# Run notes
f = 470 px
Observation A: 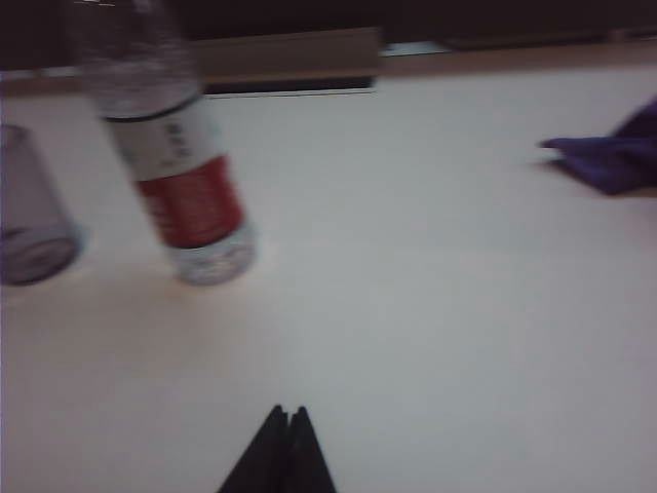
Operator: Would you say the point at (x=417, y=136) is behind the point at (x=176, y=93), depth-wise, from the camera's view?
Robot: yes
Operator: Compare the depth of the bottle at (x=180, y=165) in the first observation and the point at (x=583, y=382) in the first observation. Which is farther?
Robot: the bottle at (x=180, y=165) in the first observation
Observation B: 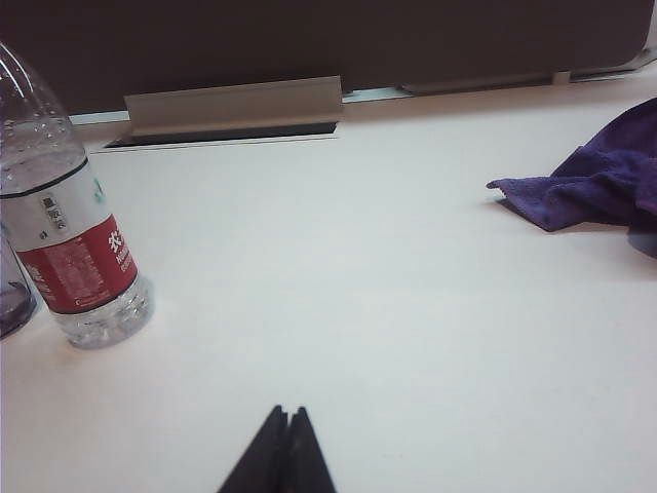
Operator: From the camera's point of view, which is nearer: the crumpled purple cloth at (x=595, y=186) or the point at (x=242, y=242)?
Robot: the crumpled purple cloth at (x=595, y=186)
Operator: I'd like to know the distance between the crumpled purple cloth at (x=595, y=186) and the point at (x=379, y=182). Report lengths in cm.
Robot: 20.6 cm
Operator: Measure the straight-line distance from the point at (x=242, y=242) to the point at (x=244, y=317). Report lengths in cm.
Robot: 10.9 cm
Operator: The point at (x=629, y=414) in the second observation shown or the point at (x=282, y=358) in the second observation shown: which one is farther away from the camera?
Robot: the point at (x=282, y=358) in the second observation shown
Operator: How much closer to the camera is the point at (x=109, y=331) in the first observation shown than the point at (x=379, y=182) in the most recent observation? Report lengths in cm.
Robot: 19.2 cm
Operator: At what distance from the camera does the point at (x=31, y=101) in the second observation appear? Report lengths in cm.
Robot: 26.6 cm
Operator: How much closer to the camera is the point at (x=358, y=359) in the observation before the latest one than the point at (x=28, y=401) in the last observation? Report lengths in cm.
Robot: 4.2 cm
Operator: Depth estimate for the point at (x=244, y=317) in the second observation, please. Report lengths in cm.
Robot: 34.4 cm
